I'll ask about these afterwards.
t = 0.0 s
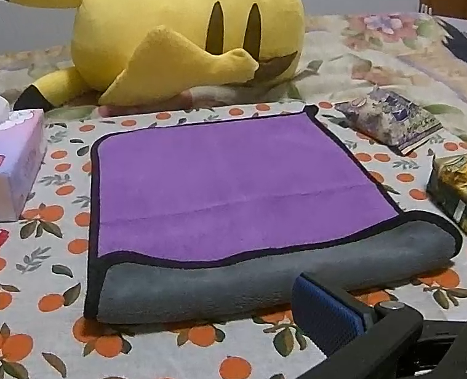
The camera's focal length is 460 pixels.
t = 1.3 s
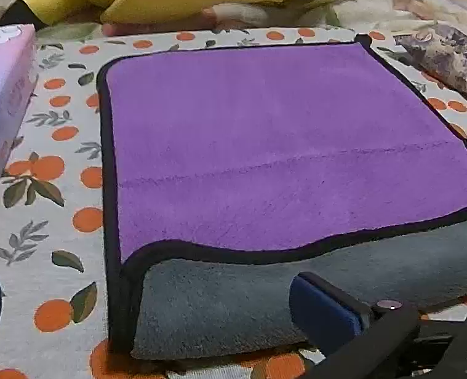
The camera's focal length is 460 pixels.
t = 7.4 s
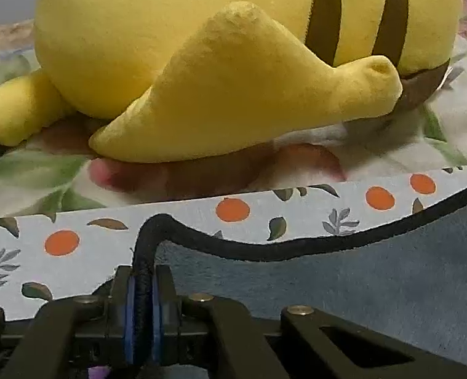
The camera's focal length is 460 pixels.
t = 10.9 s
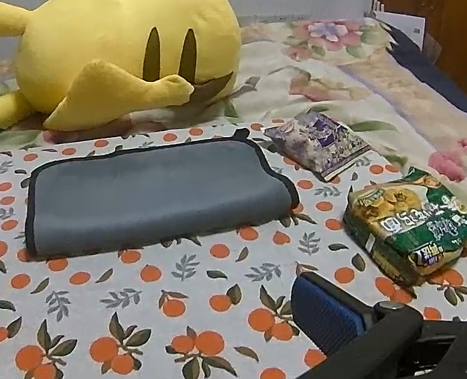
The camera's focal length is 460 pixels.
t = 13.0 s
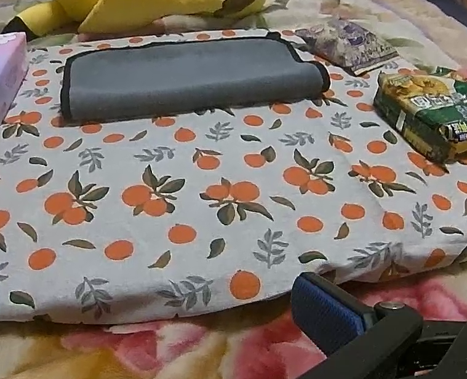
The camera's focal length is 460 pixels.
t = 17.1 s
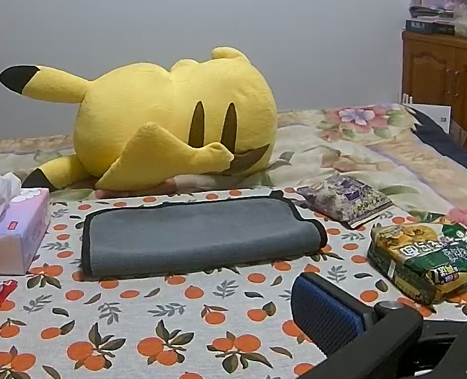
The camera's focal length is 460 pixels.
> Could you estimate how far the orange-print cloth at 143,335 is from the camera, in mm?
419 mm
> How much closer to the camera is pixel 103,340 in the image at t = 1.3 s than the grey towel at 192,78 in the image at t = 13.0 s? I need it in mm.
301 mm
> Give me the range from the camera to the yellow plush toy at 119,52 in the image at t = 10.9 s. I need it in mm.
683 mm
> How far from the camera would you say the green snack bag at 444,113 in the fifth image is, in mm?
439 mm
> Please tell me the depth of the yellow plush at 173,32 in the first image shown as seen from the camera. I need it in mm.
588 mm
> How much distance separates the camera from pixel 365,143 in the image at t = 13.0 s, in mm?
460 mm
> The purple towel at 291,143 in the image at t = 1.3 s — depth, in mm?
336 mm
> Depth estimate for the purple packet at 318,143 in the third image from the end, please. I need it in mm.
621 mm
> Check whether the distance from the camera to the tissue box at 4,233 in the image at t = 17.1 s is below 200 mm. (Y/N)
N
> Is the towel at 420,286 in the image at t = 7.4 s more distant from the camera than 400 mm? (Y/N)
N
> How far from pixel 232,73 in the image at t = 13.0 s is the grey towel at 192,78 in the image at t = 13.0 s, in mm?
47 mm
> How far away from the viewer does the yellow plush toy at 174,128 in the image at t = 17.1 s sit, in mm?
812 mm
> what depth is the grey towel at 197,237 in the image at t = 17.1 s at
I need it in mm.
582 mm
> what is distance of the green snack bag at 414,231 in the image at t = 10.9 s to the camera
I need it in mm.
456 mm
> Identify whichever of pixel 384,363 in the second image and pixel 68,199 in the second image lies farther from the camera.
pixel 68,199 in the second image
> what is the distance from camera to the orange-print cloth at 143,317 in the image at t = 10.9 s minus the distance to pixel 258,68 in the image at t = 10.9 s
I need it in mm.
-560 mm
